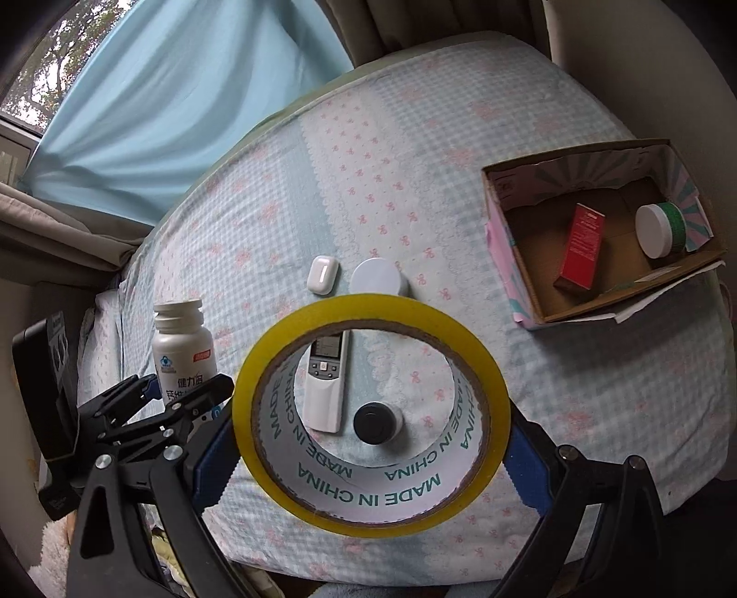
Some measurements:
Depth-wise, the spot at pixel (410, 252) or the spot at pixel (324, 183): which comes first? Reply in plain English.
Looks like the spot at pixel (410, 252).

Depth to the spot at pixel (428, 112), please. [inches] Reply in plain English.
About 15.8in.

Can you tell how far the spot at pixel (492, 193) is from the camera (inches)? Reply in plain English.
It's about 9.8in away.

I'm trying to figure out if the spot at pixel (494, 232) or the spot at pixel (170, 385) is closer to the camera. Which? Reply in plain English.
Pretty sure it's the spot at pixel (170, 385).

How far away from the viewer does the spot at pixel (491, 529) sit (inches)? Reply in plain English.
The depth is 10.5in.

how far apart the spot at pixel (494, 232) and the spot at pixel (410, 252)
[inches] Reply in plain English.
About 4.8in apart.

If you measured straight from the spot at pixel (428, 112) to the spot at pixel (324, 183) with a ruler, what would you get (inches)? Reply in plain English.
I'd say 9.1in.

